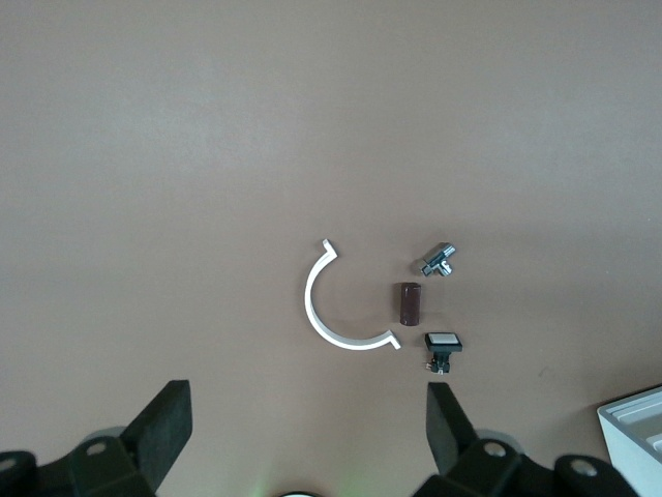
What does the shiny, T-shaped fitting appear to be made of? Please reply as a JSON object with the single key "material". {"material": "metal"}
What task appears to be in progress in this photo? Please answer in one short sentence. A gripper appears to be positioned to pick up small parts from a flat surface.
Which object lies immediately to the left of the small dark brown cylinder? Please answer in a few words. A white curved piece
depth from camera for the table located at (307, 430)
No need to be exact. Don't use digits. Twenty-six inches
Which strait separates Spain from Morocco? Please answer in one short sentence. The Strait of Gibraltar separates Spain from Morocco.
